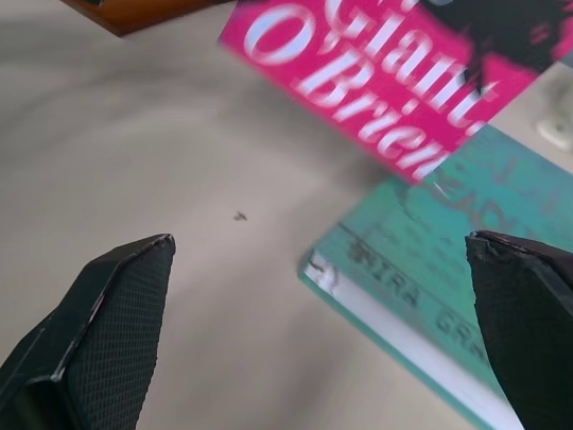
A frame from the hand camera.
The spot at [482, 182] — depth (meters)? Roughly 0.32 m from the viewpoint.
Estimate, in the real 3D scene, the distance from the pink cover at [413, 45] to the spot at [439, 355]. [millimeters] ~168 mm
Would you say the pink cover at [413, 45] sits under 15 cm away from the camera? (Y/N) N
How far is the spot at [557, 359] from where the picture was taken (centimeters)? Roughly 7 cm from the viewpoint.
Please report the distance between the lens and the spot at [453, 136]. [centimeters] Close to 25 cm.
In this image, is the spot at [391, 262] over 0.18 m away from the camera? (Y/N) Y
